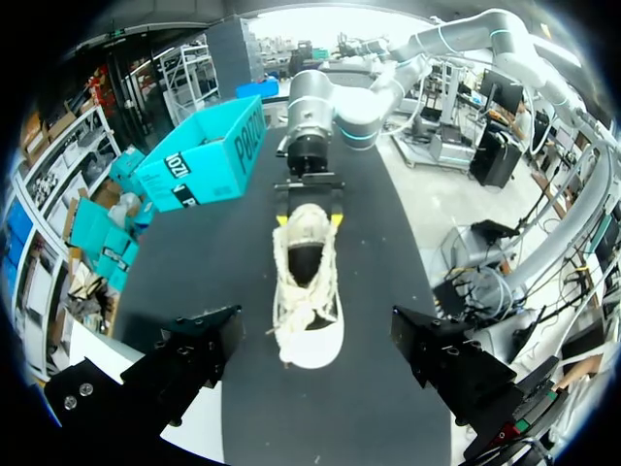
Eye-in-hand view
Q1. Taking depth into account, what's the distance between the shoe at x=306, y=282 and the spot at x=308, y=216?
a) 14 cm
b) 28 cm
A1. a

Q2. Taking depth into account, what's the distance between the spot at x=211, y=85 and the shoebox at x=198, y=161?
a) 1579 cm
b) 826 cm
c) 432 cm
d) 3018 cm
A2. c

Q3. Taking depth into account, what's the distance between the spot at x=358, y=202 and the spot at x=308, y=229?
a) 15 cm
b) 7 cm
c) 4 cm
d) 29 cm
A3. a

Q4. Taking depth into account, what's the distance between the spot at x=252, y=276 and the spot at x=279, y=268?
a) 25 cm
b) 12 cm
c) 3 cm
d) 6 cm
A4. b

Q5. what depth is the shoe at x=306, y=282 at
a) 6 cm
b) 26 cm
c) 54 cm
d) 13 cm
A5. b

